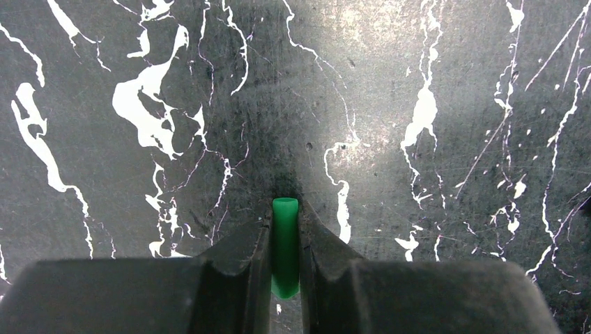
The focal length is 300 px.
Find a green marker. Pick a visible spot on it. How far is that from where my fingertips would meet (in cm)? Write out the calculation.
Where the fingertips would meet: pixel (285, 205), depth ≈ 14.9 cm
Green marker: pixel (286, 205), depth ≈ 12.3 cm
Forward = object depth − fingertip depth = 12.3 − 14.9 = -2.6 cm
Right of the fingertips ≈ 0.1 cm
Down from the fingertips ≈ -0.3 cm
Straight-line distance = √(forward² + right² + down²) = √((-2.6)² + 0.1² + (-0.3)²) = 2.6 cm
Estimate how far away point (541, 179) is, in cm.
15.1
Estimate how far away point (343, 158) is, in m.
0.145
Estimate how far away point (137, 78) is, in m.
0.129
